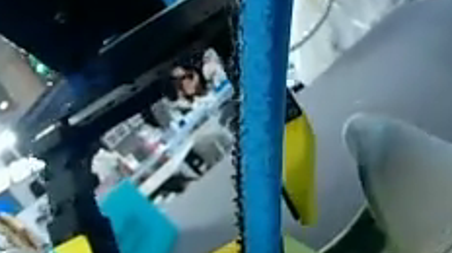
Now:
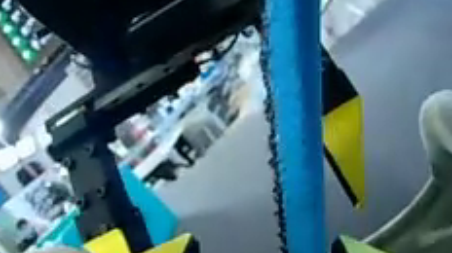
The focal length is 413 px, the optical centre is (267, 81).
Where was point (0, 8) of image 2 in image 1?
hidden
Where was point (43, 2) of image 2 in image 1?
[14, 27]
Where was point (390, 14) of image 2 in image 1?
[390, 28]
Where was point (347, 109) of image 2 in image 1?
[299, 125]
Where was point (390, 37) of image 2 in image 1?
[390, 51]
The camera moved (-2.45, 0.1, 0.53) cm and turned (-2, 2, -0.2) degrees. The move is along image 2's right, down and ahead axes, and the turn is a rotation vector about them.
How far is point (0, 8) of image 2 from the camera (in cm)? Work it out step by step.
Match in image 1: hidden, so can't triangulate
Estimated depth ≈ 571.5 cm
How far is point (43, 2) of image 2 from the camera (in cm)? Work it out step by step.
Match in image 1: (14, 27)
Lens distortion: too large to triangulate
Estimated depth ≈ 14.1 cm
